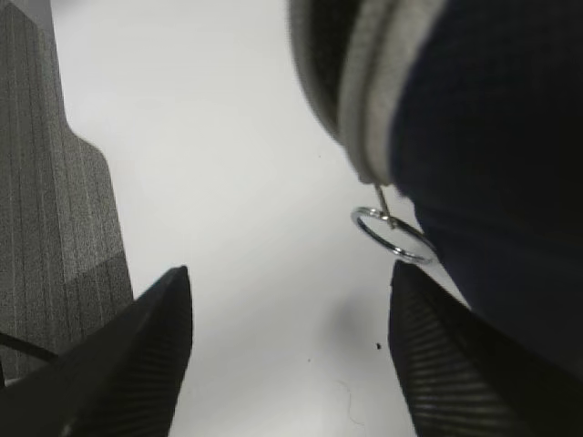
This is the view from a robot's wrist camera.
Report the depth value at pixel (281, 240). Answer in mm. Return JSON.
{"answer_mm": 230}
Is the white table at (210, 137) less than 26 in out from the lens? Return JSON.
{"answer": true}
